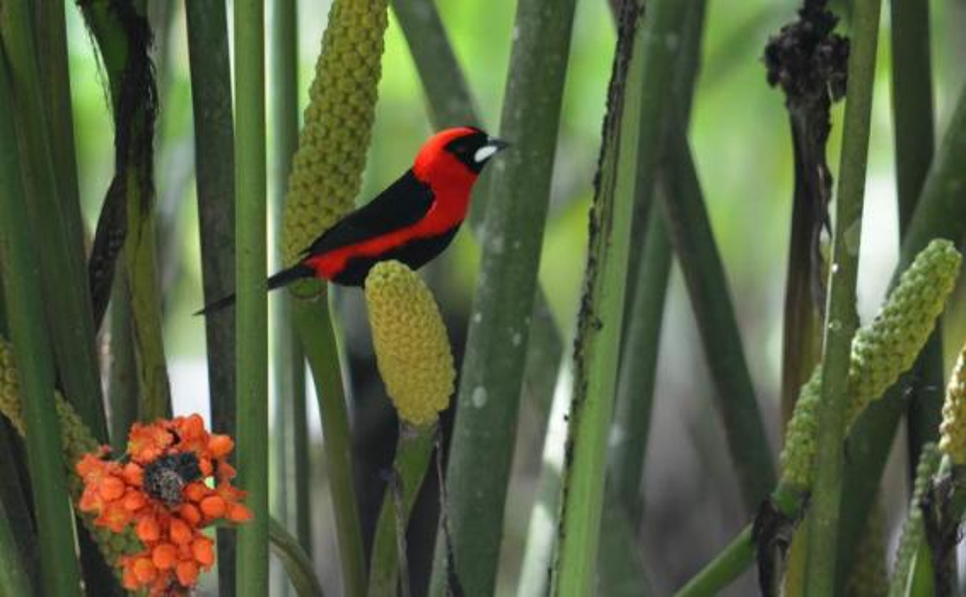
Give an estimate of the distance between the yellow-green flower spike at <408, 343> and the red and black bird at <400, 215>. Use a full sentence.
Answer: The real-world distance between the yellow-green flower spike at <408, 343> and the red and black bird at <400, 215> is approximately 81 millimeters.
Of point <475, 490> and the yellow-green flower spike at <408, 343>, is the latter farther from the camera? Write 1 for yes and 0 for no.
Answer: 0
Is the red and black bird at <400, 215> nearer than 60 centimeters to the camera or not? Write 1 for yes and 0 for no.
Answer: 0
